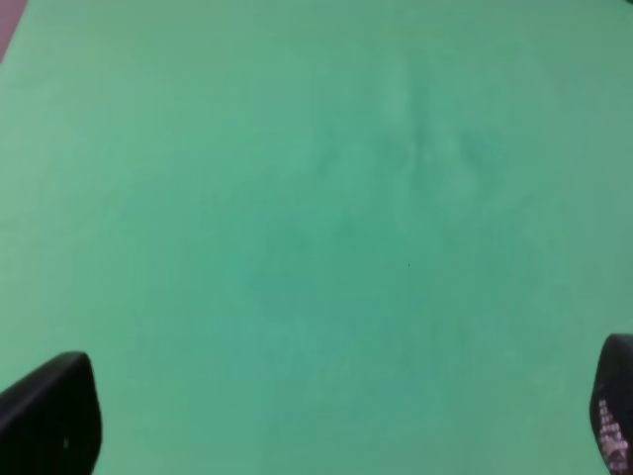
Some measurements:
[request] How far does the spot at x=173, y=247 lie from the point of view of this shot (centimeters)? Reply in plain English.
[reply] It's about 40.5cm away.
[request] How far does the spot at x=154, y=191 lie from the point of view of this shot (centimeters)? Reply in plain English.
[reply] It's about 43.0cm away.
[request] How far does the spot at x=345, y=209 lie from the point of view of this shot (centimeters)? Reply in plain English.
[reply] It's about 42.1cm away.
